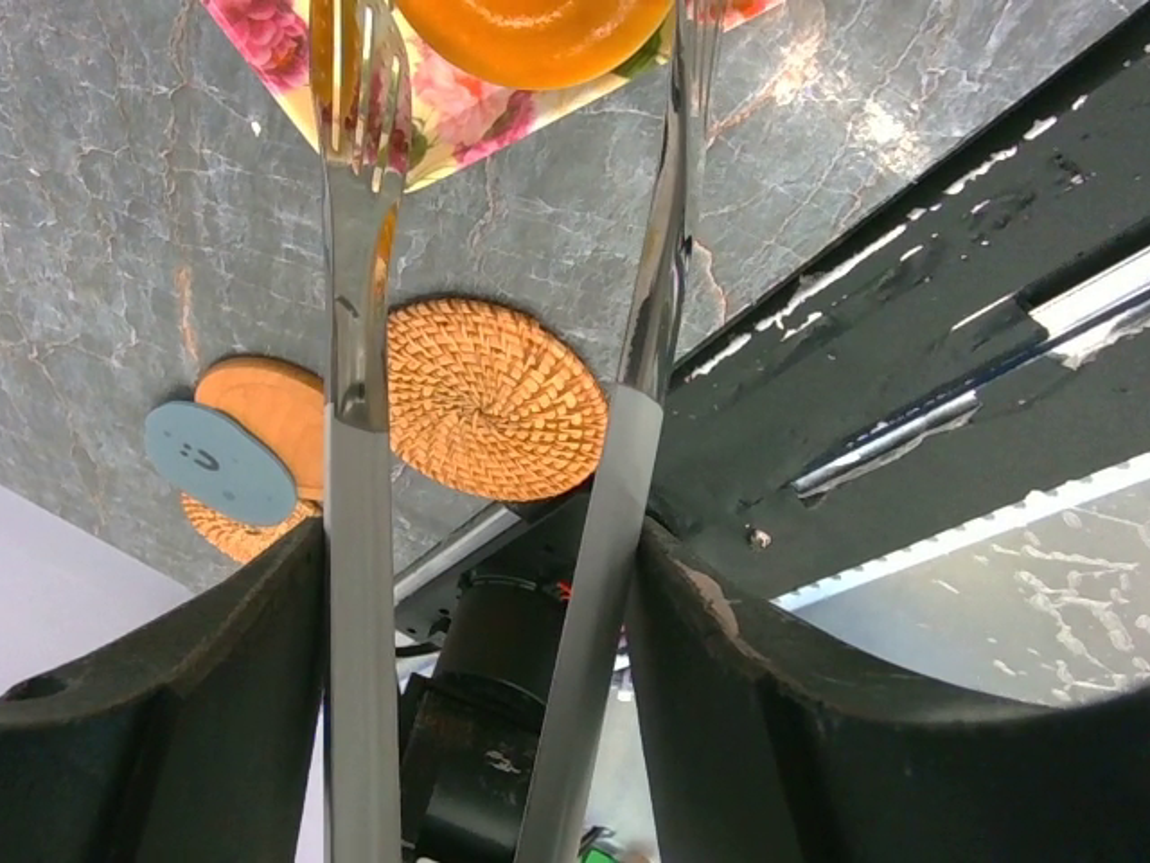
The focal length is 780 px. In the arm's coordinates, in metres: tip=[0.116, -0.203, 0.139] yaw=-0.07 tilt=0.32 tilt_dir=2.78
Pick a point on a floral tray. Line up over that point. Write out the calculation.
Floral tray: pixel (477, 115)
Where the gripper would land: (606, 203)
Gap right in the image ≈ -0.039 m
Gap up in the image ≈ 0.025 m
Image right, in the arm's axes = (cos(yaw), sin(yaw)) = (cos(-0.07), sin(-0.07)) = (0.998, -0.070)
Image up, in the arm's axes = (-sin(yaw), cos(yaw)) = (0.070, 0.998)
Move = gap right * image right + gap up * image up = -0.039 * (0.998, -0.070) + 0.025 * (0.070, 0.998) = (-0.037, 0.028) m
Target = tip + move = (0.116, -0.203) + (-0.037, 0.028) = (0.079, -0.175) m
Distance to move = sqrt((-0.037)^2 + 0.028^2) = 0.046 m
Already lined up (within 0.02 m)? 0.046 >= 0.02, so no
